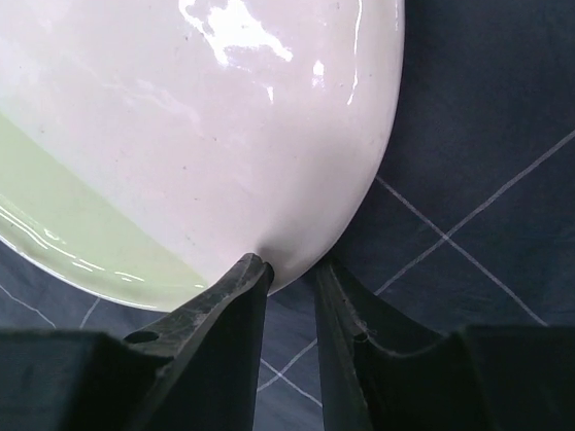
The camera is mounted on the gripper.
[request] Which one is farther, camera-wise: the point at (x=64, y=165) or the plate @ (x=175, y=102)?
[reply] The point at (x=64, y=165)
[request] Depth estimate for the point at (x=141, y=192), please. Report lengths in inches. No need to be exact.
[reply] 6 inches
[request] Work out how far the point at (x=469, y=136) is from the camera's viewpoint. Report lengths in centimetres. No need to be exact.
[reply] 12 centimetres
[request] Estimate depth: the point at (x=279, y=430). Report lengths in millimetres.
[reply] 205 millimetres
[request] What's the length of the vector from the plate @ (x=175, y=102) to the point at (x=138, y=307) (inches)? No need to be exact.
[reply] 4 inches
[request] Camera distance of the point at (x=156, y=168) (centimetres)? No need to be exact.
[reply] 15 centimetres
